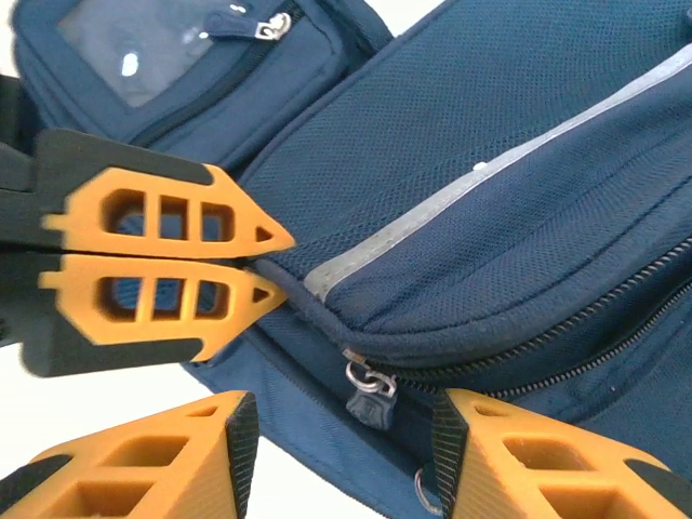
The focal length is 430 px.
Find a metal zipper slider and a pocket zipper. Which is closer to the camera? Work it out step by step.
Metal zipper slider: at (222, 24), depth ≈ 19.7 cm
Pocket zipper: at (426, 378), depth ≈ 10.1 cm
Compare the depths: 10.1 < 19.7
Closer to the camera: pocket zipper
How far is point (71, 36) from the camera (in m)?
0.212
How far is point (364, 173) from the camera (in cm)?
15.5
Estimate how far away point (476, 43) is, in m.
0.169
